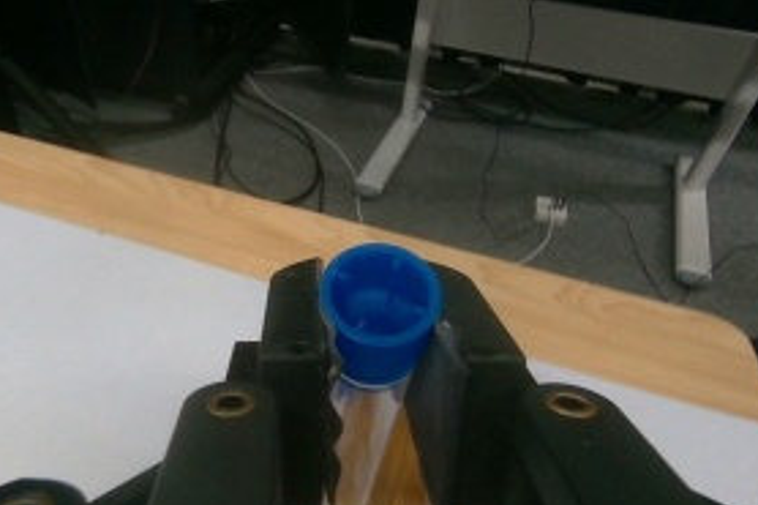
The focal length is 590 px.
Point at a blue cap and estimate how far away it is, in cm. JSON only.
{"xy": [377, 285], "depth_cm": 10.0}
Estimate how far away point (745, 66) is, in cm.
129.8
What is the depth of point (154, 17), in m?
1.43
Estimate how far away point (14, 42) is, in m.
1.43
